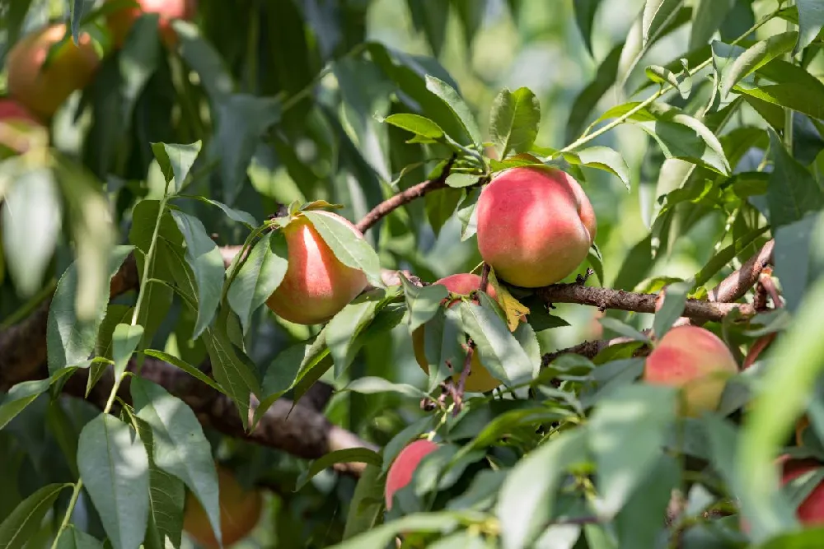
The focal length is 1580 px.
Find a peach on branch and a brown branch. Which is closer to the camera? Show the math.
Peach on branch: at (534, 225), depth ≈ 94.0 cm
Brown branch: at (404, 198), depth ≈ 103.9 cm
Comparison: 94.0 < 103.9
Closer: peach on branch
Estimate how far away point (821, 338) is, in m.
0.551
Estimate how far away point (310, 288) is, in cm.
94.2
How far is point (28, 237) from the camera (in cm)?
70.3
